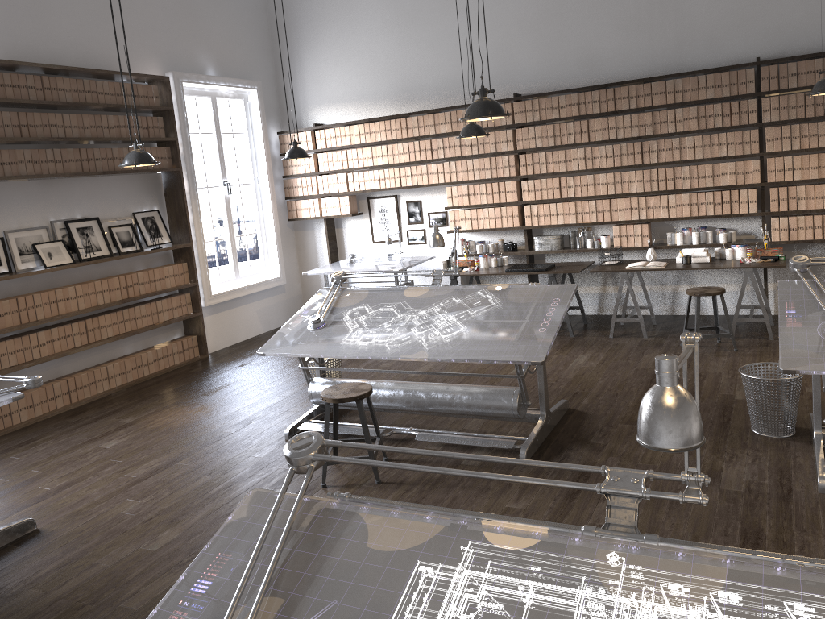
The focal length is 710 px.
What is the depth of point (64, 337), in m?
6.393
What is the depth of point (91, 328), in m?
6.649
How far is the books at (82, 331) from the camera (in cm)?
661.5
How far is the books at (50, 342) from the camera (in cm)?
630.3
